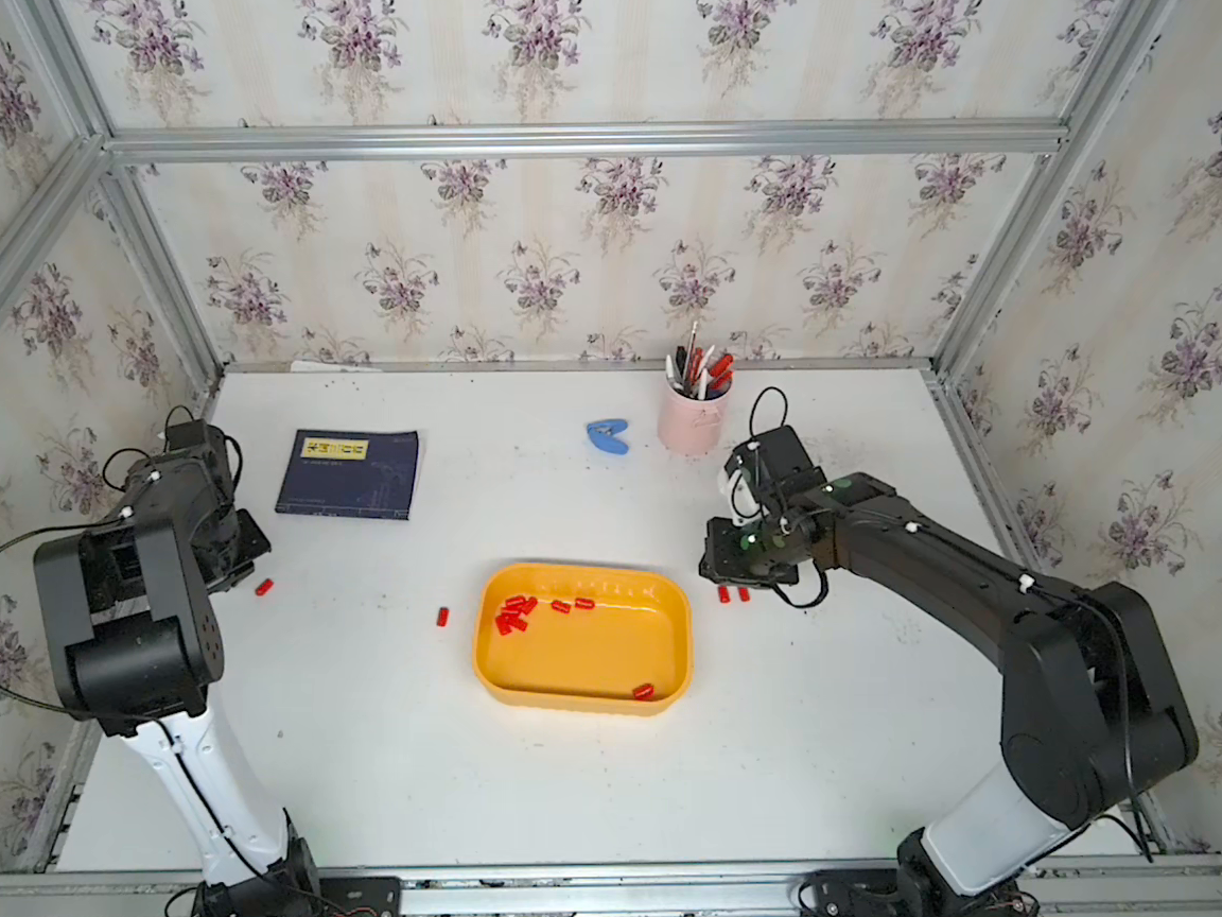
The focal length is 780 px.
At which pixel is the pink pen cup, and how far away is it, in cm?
(687, 427), 107.7 cm
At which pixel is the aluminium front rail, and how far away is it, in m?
(1098, 915), 0.758 m
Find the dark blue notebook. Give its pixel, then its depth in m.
(327, 469), 1.078 m
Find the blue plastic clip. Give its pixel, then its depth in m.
(604, 432), 1.128 m
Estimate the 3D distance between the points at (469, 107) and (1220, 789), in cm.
111.4
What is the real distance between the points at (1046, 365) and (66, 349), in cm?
126.3
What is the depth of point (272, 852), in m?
0.631
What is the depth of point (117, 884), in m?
0.773
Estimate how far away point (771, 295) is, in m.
1.190
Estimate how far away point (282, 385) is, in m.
1.228
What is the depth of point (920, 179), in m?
1.041
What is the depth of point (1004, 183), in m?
1.030
